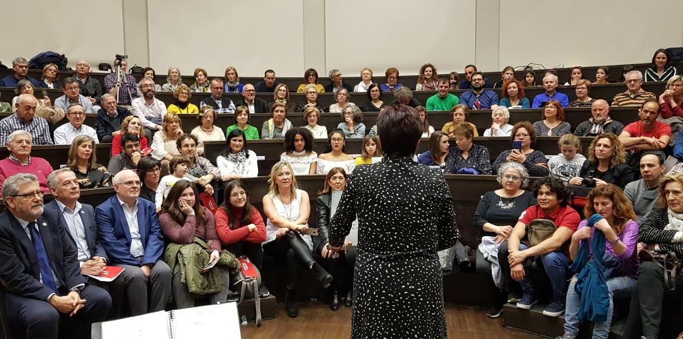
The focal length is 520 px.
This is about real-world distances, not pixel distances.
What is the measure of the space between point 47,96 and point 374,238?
5.53 meters

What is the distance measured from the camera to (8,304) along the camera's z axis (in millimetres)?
2436

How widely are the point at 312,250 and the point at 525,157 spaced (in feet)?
6.08

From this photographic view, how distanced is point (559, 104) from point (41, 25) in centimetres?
778

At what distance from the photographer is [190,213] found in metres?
3.30

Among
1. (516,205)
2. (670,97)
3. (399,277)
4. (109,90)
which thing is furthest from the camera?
(109,90)

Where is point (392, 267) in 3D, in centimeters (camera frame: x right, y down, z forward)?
(15, 28, 148)

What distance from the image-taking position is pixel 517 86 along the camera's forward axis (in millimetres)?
5984

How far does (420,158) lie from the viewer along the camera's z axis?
4.57 metres

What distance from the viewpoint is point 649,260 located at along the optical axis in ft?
8.89

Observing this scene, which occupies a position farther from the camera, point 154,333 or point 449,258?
point 449,258

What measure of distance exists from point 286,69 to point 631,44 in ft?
18.1

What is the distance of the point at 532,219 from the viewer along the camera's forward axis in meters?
3.26

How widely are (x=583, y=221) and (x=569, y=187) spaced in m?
0.56

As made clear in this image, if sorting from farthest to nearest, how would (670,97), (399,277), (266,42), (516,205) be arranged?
1. (266,42)
2. (670,97)
3. (516,205)
4. (399,277)

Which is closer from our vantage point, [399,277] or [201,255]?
[399,277]

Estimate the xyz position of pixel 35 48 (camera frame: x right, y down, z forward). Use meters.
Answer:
(-4.83, -1.91, 8.16)

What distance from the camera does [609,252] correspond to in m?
2.87

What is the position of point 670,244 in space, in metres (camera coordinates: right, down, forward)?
(1.71, 0.39, 2.68)

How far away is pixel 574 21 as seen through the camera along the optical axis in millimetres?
8156

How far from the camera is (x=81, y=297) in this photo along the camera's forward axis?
2.66m

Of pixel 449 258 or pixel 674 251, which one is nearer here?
pixel 674 251

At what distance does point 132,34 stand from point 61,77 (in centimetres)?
200
